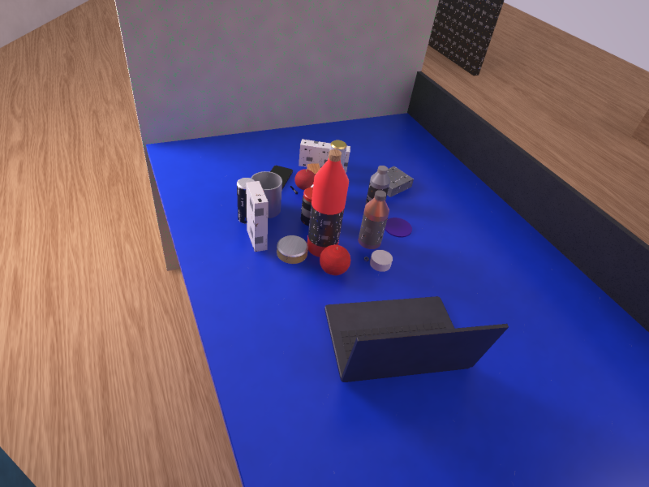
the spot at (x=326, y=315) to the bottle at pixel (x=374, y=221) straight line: 299 millimeters.
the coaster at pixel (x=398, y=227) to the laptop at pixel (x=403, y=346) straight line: 563 millimeters.
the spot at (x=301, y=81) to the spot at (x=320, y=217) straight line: 729 millimeters.
